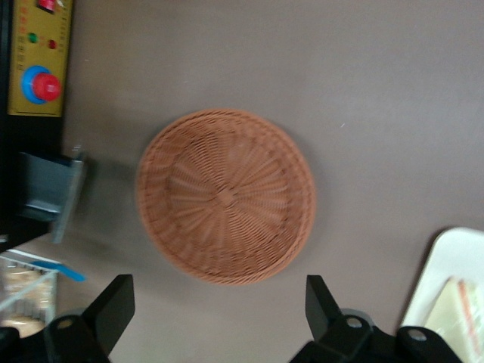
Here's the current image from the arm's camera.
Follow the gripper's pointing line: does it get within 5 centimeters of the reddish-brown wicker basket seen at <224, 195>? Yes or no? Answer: Yes
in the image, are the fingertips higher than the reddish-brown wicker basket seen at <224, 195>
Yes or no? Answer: No
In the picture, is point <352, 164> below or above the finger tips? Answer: Above
